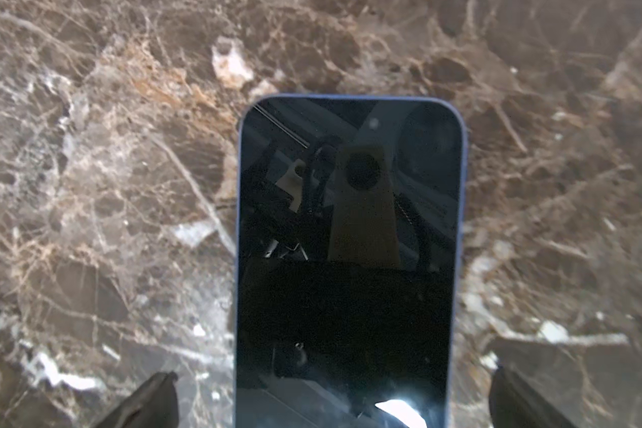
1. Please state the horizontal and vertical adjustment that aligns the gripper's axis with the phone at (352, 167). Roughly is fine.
right by 1 cm, up by 4 cm
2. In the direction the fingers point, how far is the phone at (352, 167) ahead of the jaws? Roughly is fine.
4 cm
